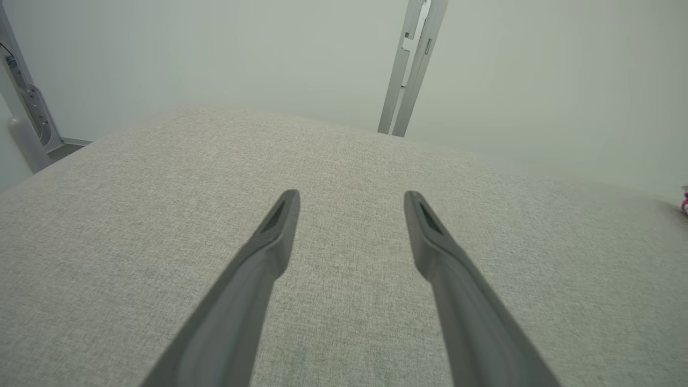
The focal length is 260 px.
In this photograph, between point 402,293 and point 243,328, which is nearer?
point 243,328

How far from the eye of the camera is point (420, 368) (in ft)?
0.522

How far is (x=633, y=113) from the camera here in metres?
0.647

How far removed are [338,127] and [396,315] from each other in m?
0.326

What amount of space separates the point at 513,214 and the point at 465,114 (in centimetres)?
48.3

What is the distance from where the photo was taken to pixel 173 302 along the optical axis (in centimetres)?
16.8

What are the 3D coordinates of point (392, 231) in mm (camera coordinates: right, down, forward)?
(45, 44, 243)

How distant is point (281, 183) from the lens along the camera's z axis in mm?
278

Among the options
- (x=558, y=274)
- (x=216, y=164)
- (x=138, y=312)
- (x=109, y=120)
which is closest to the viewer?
(x=138, y=312)

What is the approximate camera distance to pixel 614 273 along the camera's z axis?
0.241m

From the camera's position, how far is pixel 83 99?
2.433ft

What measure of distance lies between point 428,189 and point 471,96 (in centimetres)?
48.9

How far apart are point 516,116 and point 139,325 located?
83.6 cm

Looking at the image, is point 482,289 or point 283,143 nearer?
point 482,289

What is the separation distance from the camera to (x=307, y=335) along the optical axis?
0.542 ft

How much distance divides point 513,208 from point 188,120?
0.452m

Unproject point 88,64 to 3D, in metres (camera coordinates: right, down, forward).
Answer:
(-0.708, -0.331, 0.686)

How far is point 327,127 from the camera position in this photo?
0.427 metres

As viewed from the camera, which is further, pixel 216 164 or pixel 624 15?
pixel 624 15

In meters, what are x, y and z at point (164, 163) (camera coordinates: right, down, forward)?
(-0.197, -0.023, 0.283)

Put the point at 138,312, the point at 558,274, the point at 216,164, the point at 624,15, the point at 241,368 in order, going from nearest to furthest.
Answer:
the point at 241,368 → the point at 138,312 → the point at 558,274 → the point at 216,164 → the point at 624,15

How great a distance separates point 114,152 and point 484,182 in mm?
458

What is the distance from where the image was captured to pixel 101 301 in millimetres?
161
